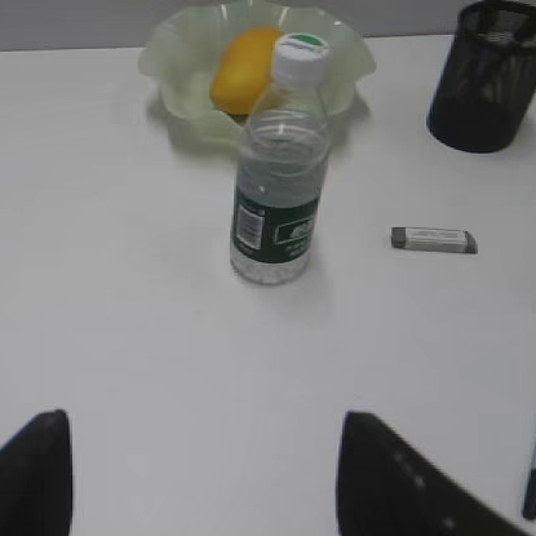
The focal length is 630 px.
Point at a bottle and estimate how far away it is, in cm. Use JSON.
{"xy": [287, 141], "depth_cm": 37.6}
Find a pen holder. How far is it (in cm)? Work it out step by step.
Location: (494, 70)
Endpoints: (448, 55), (532, 95)
Size in the image = √((532 − 448)² + (95 − 55)²) = 93 px
True size ≈ 7.5 cm
Distance = focal length × true size / size in the image = 630 × 7.5 / 93 = 50.8 cm
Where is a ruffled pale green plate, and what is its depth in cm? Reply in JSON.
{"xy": [184, 51], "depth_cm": 62.1}
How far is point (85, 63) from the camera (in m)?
0.67
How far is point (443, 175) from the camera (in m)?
0.54
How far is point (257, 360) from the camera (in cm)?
41.9
